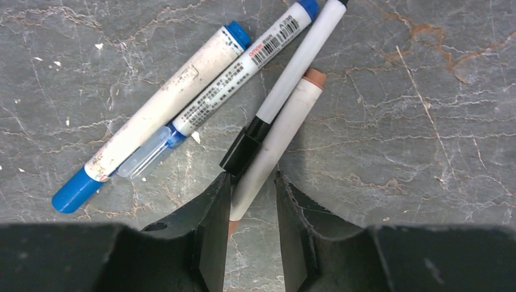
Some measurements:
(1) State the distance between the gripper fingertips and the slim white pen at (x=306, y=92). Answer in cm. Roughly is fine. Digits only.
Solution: 5
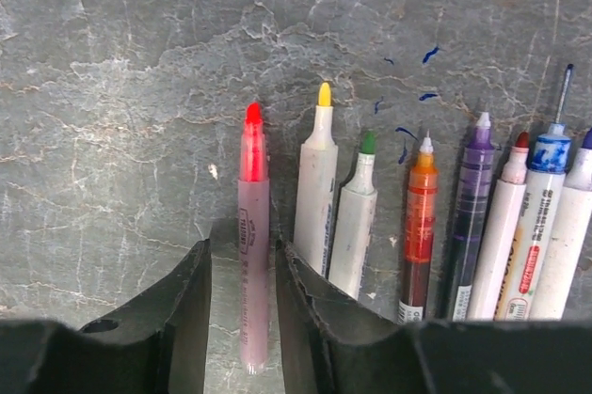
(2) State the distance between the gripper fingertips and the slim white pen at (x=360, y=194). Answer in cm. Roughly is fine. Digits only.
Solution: 5
